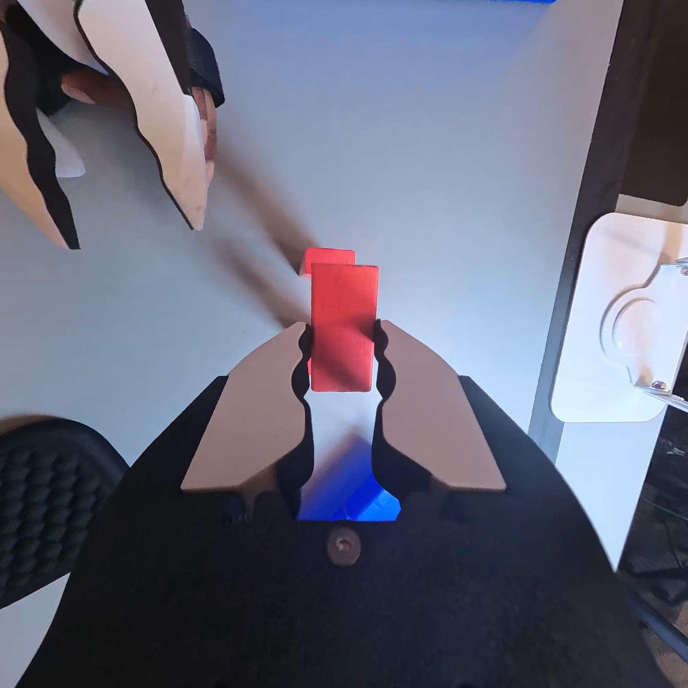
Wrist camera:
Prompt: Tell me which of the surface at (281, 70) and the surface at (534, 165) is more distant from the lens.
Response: surface at (534, 165)

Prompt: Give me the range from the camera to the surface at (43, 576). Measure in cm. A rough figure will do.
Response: 24

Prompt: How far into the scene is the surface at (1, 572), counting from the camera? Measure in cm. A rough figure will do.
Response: 23

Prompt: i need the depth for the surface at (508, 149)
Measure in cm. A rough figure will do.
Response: 26

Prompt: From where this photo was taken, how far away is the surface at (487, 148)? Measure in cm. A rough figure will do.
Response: 26

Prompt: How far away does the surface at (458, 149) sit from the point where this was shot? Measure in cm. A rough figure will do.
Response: 26

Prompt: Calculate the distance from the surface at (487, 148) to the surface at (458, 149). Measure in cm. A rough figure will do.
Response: 3

